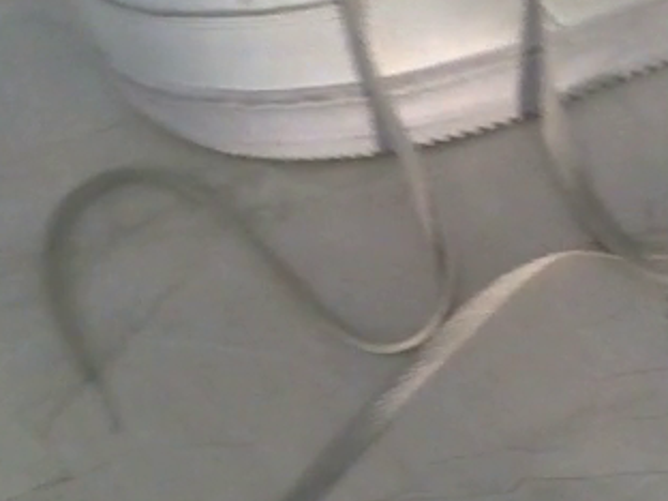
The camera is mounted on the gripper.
the camera and the spot at pixel (131, 369) less than 14 cm apart?
no
depth from camera for the spot at pixel (135, 375)
[centimeters] Roughly is fine.
Close to 27 cm.
What's the depth to the spot at pixel (283, 48) (centimeters)? Roughly is fine.
24 cm, roughly.
Report the depth value at the spot at pixel (508, 472). [centimeters] Roughly is fine.
Approximately 22 cm.
